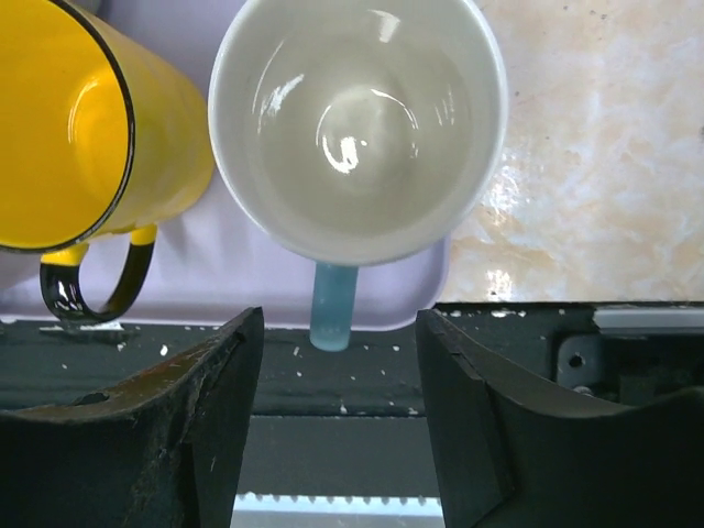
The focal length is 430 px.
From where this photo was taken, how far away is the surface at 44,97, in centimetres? about 19.2 centimetres
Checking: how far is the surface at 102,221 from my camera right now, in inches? about 5.7 inches
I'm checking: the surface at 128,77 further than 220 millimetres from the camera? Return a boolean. false
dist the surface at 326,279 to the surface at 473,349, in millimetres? about 52 millimetres
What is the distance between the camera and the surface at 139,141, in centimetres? about 14.1 centimetres
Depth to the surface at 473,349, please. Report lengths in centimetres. about 10.9 centimetres
